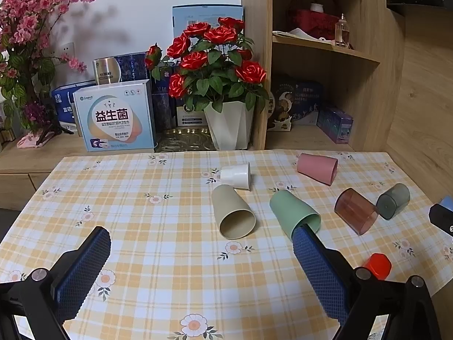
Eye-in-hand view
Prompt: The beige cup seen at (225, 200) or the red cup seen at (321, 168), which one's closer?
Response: Looks like the beige cup.

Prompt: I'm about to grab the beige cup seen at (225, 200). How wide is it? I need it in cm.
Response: roughly 6.4cm

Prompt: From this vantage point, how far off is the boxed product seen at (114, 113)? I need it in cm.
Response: Roughly 72.3cm.

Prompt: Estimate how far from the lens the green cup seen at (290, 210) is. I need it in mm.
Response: The green cup seen at (290, 210) sits about 391mm away.

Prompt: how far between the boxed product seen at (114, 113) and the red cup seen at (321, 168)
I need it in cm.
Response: About 66.0cm, straight-line.

